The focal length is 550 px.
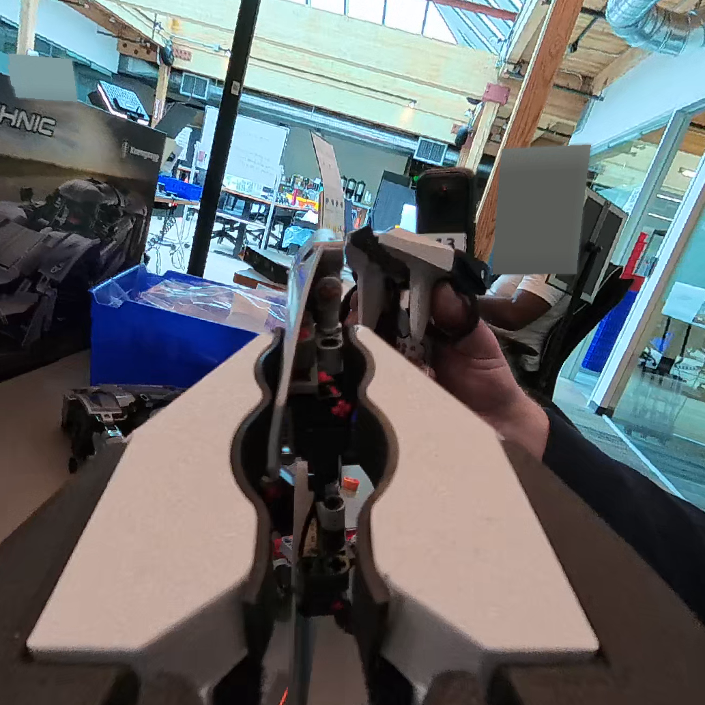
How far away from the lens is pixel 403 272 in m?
0.376

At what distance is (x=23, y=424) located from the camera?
1.443 feet

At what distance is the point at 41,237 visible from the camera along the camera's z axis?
19.83 inches

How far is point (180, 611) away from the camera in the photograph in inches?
2.50

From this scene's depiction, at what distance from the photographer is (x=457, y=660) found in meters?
0.062

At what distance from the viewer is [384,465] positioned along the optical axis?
0.095m

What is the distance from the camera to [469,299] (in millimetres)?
364

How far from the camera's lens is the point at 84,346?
0.631 metres

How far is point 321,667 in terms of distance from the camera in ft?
0.964

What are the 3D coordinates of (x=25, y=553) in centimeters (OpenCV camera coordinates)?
(-4.4, 2.8, 6.9)

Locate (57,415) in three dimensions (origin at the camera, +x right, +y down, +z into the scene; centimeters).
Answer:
(-26.6, 5.9, 47.2)

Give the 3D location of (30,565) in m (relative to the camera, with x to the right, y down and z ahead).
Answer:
(-0.043, 0.028, 0.068)

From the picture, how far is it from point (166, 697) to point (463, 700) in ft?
0.102
